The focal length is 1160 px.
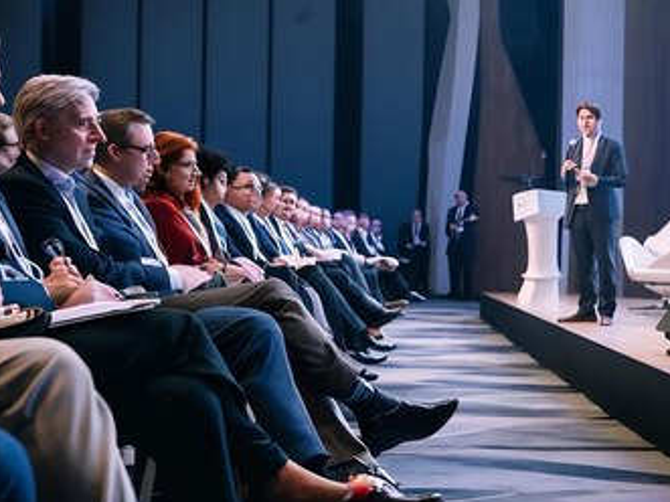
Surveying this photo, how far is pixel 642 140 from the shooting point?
12617 mm

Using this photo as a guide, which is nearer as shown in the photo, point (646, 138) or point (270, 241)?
point (270, 241)

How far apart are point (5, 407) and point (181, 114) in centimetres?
1301

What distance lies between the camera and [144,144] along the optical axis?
128 inches

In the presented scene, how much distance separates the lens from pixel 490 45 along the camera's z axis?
1374 centimetres

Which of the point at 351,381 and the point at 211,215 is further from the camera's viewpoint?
the point at 211,215

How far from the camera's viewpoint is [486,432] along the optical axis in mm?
4076

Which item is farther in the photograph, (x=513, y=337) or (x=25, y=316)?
(x=513, y=337)

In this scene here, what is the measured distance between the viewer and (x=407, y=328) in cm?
910

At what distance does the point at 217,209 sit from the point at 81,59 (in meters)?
9.41

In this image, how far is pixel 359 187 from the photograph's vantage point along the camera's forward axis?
14.3m

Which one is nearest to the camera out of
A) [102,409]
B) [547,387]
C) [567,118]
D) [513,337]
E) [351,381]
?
[102,409]

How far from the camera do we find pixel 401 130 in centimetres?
1424

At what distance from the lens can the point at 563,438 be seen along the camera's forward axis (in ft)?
13.2

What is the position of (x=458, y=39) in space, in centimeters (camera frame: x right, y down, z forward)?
(148, -255, 1389)

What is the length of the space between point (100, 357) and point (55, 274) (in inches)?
22.0

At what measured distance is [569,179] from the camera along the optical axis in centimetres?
684

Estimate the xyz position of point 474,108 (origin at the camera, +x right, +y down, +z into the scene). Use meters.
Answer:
(1.67, -1.71, 13.82)

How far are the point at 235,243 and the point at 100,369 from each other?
3.67 m

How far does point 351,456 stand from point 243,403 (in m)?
0.68

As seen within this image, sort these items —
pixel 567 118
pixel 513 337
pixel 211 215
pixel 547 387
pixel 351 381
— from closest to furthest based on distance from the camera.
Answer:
pixel 351 381
pixel 211 215
pixel 547 387
pixel 513 337
pixel 567 118

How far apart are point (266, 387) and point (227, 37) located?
12.4m

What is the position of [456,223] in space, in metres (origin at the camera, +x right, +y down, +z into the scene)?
(1.41, -0.32, 13.42)
